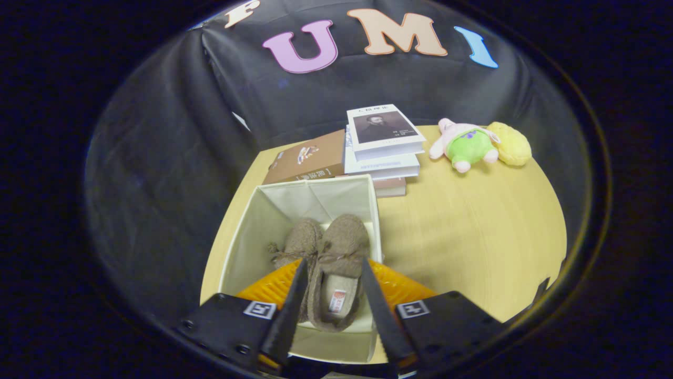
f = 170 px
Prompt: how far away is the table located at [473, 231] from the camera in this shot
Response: 286 mm

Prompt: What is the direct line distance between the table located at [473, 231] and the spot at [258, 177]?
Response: 706 mm

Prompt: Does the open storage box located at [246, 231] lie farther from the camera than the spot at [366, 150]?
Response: no

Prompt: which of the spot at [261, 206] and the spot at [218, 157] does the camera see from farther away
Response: the spot at [218, 157]

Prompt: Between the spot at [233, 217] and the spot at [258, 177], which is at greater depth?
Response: the spot at [258, 177]

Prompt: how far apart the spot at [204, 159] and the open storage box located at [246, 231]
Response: 567 mm

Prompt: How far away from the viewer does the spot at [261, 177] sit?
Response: 601 mm

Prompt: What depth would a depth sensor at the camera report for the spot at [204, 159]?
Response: 536 mm

